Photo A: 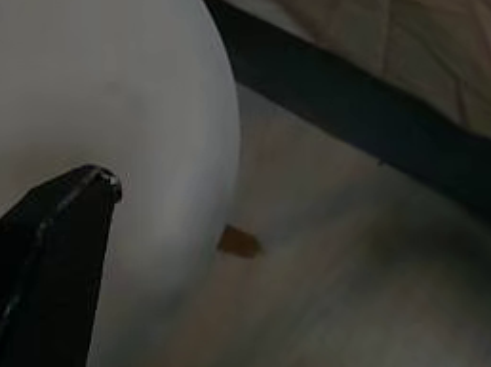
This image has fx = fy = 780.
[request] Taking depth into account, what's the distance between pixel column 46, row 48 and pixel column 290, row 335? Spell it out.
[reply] Nineteen inches
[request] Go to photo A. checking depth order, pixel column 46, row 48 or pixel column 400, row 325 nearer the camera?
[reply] Pixel column 46, row 48
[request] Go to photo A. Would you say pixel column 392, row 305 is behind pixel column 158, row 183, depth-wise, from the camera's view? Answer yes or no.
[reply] Yes
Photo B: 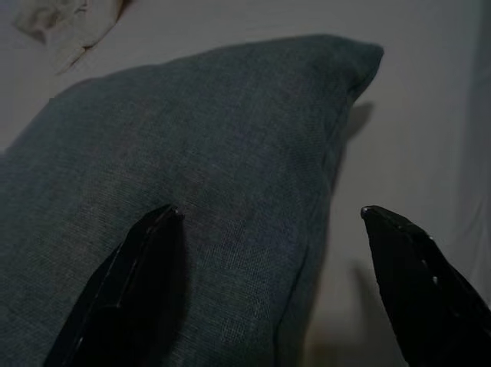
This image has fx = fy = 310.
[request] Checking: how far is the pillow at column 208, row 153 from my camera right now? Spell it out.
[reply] Five inches
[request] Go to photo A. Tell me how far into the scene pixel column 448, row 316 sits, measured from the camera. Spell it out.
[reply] Thirty-one inches
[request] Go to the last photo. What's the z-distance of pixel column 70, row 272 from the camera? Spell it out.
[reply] Four inches
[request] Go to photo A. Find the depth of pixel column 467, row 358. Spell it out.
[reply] Thirty inches
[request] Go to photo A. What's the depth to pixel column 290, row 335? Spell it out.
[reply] Thirty-one inches
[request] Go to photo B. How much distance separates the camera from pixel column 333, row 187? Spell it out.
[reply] Eight inches
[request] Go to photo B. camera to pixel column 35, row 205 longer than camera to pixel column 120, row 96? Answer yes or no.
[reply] No
